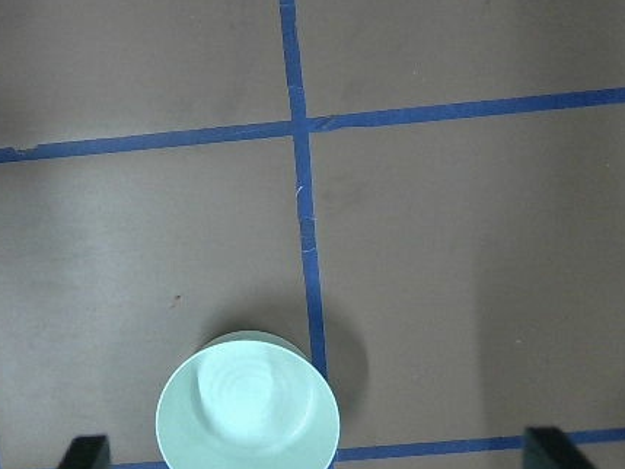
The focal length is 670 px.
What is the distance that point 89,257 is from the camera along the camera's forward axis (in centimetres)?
45.3

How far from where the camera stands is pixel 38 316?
463 millimetres

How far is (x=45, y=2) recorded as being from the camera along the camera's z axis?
0.410 m

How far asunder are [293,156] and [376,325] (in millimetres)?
131

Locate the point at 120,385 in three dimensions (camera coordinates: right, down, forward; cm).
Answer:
(-13.7, 10.7, 47.8)

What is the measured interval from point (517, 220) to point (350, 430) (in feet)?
0.617

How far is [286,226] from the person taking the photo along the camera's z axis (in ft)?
1.484

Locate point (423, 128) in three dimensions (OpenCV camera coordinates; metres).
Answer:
(0.071, -0.069, 0.439)

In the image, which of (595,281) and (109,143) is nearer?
(109,143)

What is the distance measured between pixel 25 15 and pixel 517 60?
0.314 m

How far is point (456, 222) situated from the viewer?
455mm

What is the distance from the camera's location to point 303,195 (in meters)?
0.447

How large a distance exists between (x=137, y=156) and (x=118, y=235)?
0.184 feet

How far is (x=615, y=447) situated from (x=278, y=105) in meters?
0.340

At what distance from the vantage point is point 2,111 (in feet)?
1.400

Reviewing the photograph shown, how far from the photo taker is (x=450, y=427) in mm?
493

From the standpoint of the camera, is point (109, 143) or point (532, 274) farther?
point (532, 274)

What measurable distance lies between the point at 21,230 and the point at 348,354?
24.1cm

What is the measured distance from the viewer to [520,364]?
0.483 meters

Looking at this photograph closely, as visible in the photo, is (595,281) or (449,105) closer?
(449,105)

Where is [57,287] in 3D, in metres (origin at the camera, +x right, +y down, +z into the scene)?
(-0.176, 0.037, 0.458)
